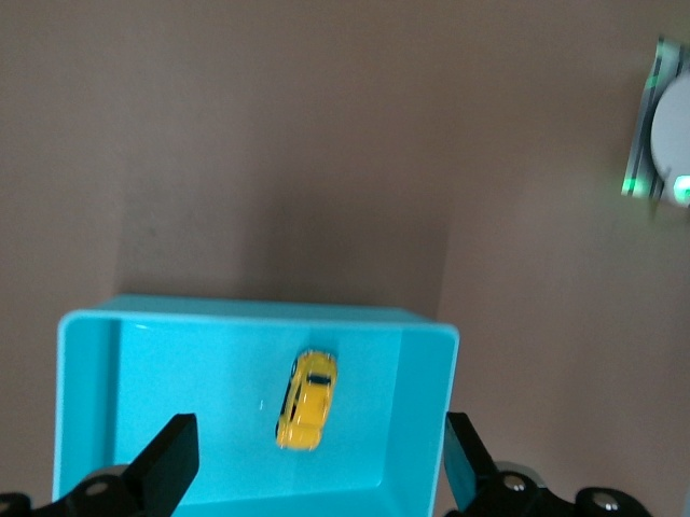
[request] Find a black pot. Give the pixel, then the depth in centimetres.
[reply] not in view
[request] What is the depth gap between the gripper fingertips and the car, along the approach direction only? (in centimetres)
[reply] 23.6
